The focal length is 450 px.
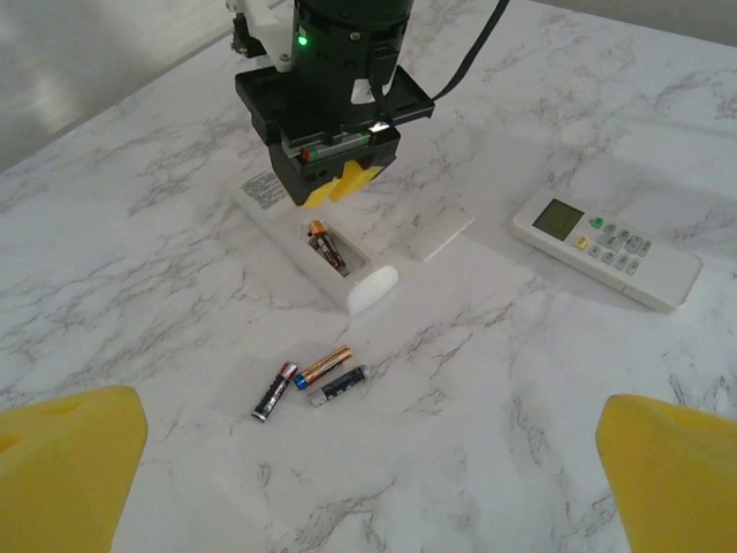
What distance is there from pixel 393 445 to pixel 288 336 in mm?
106

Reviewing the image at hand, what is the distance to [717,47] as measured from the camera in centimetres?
50.5

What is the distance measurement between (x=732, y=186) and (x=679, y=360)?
0.190m

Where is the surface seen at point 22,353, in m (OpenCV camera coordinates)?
(-0.257, 0.059, 0.333)

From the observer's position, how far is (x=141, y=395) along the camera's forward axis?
306 mm

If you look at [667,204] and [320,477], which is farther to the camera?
[667,204]

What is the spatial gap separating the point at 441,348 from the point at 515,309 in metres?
0.063

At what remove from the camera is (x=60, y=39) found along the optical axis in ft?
1.525

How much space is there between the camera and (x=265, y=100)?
9.75 inches

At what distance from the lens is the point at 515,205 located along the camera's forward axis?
0.385 metres

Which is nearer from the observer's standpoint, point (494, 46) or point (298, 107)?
point (298, 107)

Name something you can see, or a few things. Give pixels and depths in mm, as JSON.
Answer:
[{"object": "battery cover", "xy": [435, 236], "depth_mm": 367}, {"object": "open remote", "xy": [366, 288], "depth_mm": 325}, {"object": "counter", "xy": [518, 380], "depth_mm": 295}]

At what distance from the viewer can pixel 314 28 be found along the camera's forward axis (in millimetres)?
209

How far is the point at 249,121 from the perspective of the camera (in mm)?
481

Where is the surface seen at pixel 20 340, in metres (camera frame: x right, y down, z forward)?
(-0.264, 0.050, 0.340)

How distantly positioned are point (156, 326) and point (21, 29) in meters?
0.344

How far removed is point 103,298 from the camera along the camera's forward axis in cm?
35.7

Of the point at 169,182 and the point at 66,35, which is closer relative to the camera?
the point at 169,182
